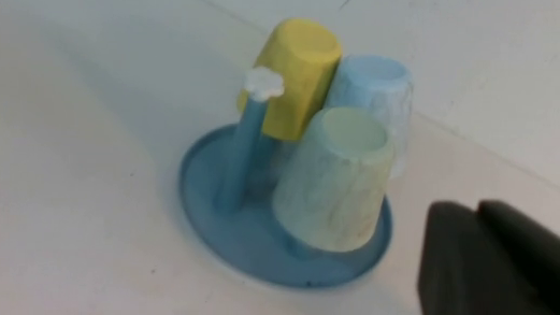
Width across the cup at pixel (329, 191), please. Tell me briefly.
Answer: About 66mm.
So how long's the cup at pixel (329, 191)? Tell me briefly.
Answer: Somewhere around 101mm.
